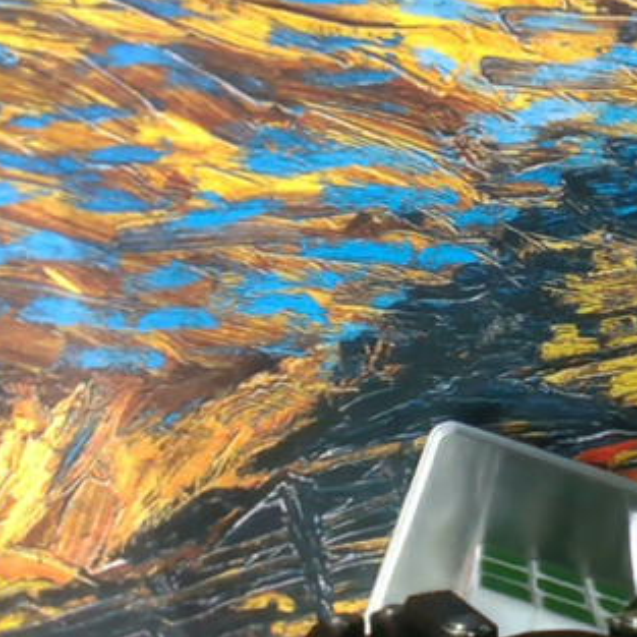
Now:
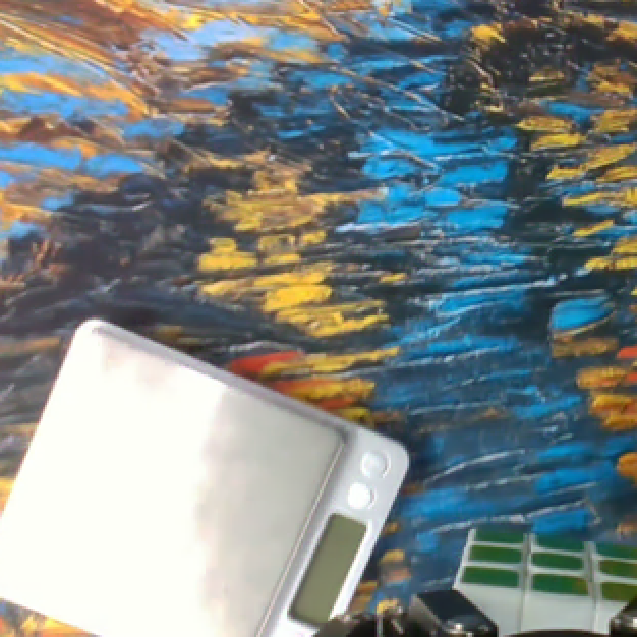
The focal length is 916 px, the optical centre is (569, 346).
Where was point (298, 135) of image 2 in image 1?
[634, 210]
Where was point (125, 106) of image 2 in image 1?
[454, 194]
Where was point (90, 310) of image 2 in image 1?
[431, 410]
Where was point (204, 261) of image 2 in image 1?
[546, 349]
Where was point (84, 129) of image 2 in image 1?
[413, 221]
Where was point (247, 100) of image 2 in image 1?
[580, 179]
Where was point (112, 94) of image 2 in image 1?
[441, 182]
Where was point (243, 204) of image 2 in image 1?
[583, 287]
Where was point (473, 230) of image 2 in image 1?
out of view
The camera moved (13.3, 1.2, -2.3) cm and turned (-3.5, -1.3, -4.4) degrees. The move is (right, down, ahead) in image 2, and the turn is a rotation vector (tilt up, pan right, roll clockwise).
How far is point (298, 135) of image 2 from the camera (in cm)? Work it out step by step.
Same point in image 1: (634, 210)
Lens distortion: small
Without the rotation = (634, 210) rotated by (3.5, 1.3, 4.4) degrees = (668, 158)
Disparity in x = 668 - 298 = 370 px
Pixels from centre = 668 - 569 = 99 px
Depth = (focal length × move right - pixels from centre × move ahead) / disparity = (916 × 13.3 - 99 × (-2.3)) / 370 = (12182.8 - (-227.7)) / 370 = 12410.5 / 370 = 33.5 cm
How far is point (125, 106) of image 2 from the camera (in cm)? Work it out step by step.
Same point in image 1: (454, 194)
Lens distortion: small
Without the rotation = (454, 194) rotated by (3.5, 1.3, 4.4) degrees = (488, 129)
Disparity in x = 488 - 125 = 363 px
Pixels from centre = 488 - 569 = -81 px
Depth = (focal length × move right - pixels from centre × move ahead) / disparity = (916 × 13.3 - (-81) × (-2.3)) / 363 = (12182.8 - 186.3) / 363 = 11996.5 / 363 = 33.0 cm
